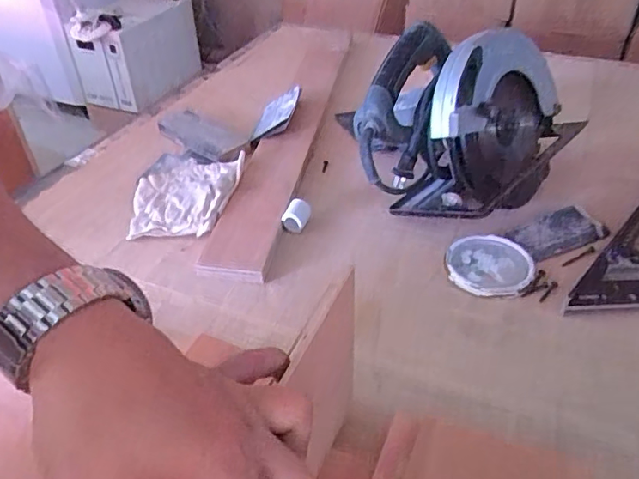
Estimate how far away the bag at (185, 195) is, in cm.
73.4
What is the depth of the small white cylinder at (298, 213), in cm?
67.8
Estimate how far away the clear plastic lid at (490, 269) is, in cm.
60.2
